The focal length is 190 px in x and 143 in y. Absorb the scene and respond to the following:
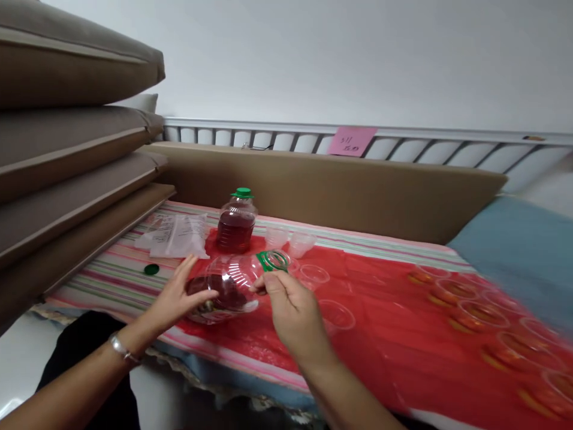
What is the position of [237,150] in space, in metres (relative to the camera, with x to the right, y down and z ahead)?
(-0.210, -0.388, 0.828)

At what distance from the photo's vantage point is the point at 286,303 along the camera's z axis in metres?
0.22

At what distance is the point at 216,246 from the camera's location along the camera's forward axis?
638 millimetres

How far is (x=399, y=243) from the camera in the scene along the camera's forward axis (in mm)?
991

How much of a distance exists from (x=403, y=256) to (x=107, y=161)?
104.9cm

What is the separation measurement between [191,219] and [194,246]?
17.4cm

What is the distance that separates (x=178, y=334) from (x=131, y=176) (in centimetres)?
60.6

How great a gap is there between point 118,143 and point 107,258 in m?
0.45

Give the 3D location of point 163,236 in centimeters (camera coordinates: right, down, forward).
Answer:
(-40.9, 10.4, 55.7)

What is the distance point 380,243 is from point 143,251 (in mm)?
885

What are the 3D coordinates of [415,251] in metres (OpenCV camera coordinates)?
(0.444, 0.178, 0.938)

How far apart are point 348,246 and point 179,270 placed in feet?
2.18

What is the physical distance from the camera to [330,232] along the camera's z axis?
92.7 cm

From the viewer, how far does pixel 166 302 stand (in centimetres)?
22.5

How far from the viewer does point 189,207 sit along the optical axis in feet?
2.71

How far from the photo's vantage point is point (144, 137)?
47.4 centimetres

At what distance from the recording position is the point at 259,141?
0.93 meters

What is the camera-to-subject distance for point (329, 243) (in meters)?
0.80
